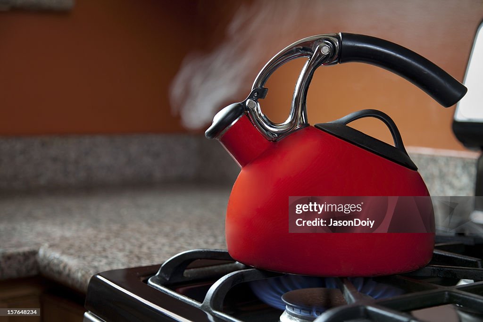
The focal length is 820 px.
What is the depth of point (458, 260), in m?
0.881
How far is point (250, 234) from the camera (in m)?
0.798
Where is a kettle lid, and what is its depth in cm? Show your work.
Pixel: (369, 140)
Opposite edges: (315, 124), (417, 167)
Span in pixels = √((417 − 315)² + (167 − 124)²) = 111 px
True span ≈ 10.8 cm
Distance from the camera = focal length × true span ÷ span in pixels = 820 × 10.8 ÷ 111 = 79.8 cm
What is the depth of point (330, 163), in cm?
78.0
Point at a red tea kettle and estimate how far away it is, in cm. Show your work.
Pixel: (325, 166)
Opposite edges: (282, 270), (375, 38)
Span in pixels = √((375 − 282)² + (270 − 38)²) = 250 px
True span ≈ 24.1 cm
Distance from the camera = focal length × true span ÷ span in pixels = 820 × 24.1 ÷ 250 = 79.0 cm
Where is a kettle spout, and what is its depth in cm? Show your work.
Pixel: (237, 134)
Opposite edges: (218, 112), (257, 156)
Span in pixels = √((257 − 218)² + (156 − 112)²) = 59 px
True span ≈ 5.9 cm
Distance from the camera = focal length × true span ÷ span in pixels = 820 × 5.9 ÷ 59 = 82.0 cm
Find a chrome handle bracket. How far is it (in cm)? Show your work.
Pixel: (298, 105)
Opposite edges: (260, 130), (327, 34)
Span in pixels = √((327 − 260)² + (130 − 34)²) = 117 px
True span ≈ 11.8 cm
Distance from the camera = focal length × true span ÷ span in pixels = 820 × 11.8 ÷ 117 = 82.7 cm
